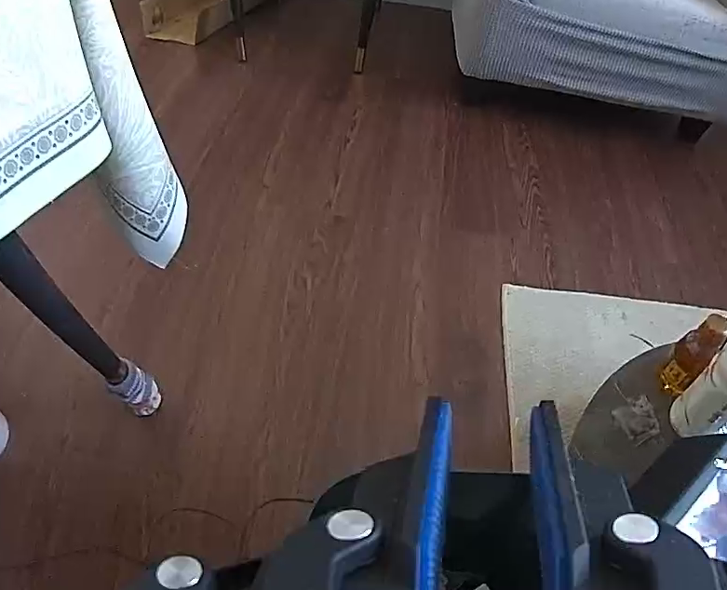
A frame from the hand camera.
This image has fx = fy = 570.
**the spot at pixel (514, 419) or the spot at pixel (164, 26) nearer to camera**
The spot at pixel (514, 419).

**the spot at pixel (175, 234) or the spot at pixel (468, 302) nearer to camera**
The spot at pixel (175, 234).

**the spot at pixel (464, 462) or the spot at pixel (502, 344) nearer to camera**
The spot at pixel (464, 462).

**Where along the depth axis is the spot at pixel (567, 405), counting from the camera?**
Approximately 76.0 cm.

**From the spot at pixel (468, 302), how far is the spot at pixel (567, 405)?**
Approximately 22.0 cm.

